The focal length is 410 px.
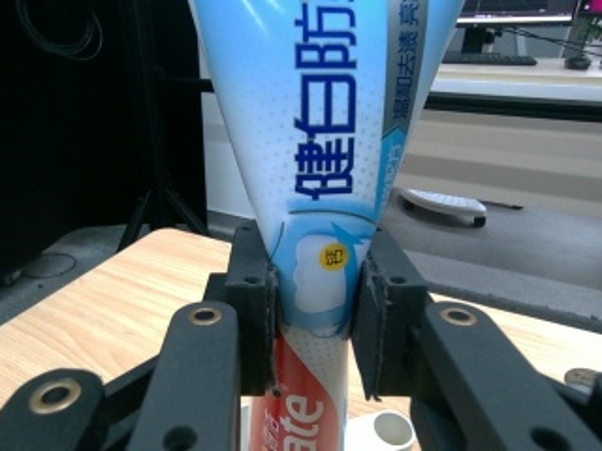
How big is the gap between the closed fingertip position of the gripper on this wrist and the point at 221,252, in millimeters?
464

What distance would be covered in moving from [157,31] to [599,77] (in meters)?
1.342

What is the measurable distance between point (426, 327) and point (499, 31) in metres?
1.919

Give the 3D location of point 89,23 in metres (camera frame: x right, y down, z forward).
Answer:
(-0.730, -0.699, 1.355)

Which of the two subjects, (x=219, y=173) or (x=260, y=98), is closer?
(x=260, y=98)

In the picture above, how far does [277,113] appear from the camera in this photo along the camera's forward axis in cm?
7.0

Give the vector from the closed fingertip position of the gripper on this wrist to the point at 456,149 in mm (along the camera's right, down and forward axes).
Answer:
(521, -265, 1306)

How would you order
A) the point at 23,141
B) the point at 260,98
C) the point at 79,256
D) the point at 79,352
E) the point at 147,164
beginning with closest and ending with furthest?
the point at 260,98
the point at 79,352
the point at 23,141
the point at 147,164
the point at 79,256

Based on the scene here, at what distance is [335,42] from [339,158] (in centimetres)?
1.9

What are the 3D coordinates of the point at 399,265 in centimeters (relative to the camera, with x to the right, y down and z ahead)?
(1.9, 0.8, 8.1)

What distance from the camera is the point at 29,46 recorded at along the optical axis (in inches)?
48.02

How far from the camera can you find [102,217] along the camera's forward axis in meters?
1.659

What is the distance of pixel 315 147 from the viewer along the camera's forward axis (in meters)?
0.073

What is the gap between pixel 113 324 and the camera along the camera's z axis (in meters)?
0.422

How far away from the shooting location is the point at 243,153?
75 mm

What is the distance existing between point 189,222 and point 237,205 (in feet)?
0.773

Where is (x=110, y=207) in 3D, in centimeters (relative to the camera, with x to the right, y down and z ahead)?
(-80.8, -7.6, 167.7)

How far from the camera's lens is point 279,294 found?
3.36 inches

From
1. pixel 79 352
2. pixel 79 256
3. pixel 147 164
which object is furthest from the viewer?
pixel 79 256

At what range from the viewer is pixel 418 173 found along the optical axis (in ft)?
4.960

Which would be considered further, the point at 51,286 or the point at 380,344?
the point at 51,286

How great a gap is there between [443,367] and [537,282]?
5.687 ft

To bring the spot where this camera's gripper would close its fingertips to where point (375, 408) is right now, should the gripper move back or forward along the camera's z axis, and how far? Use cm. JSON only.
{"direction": "forward", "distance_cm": 22.8}

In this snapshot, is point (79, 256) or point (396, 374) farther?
point (79, 256)

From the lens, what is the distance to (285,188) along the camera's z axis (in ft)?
0.249

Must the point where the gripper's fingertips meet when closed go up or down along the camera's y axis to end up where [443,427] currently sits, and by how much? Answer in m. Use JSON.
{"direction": "down", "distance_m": 0.026}

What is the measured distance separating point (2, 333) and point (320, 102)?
0.474 metres
